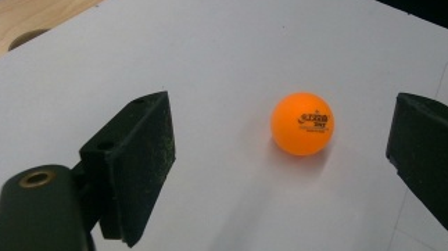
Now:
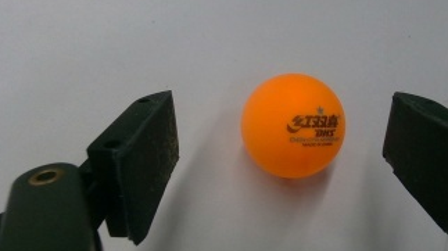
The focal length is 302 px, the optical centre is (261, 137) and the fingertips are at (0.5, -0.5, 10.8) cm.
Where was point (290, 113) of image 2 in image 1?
[299, 113]
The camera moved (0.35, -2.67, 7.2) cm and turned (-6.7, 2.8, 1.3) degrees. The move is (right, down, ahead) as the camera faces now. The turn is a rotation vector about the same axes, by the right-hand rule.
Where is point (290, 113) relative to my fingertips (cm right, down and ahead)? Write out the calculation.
In image 1: (299, 113)
Lens distortion: small
Corrected for the turn = (299, 113) rotated by (6.7, -2.8, -1.3) degrees = (284, 76)
Parallax in y = 76 - 113 = -37 px
Pixels from centre = 76 - 137 = -61 px
Depth = (focal length * move down - pixels from centre * move ahead) / parallax = (302 * (-2.67) - (-61) * 7.2) / (-37) = (-806.34 - (-439.2)) / (-37) = -367.14 / (-37) = 9.9 cm
Right of the camera = (x - centre x) * depth / focal length = (290 - 261) * 9.9 / 302 = 1.0 cm
Down from the camera = (y - centre y) * depth / focal length = (113 - 137) * 9.9 / 302 = -0.8 cm
Offset = (right, down, depth) - fingertips = (1.0, -0.8, 9.9) - (0.5, -0.5, 10.8) = (0.5, -0.3, -0.9) cm
If I closed now, would that point be between the fingertips? yes
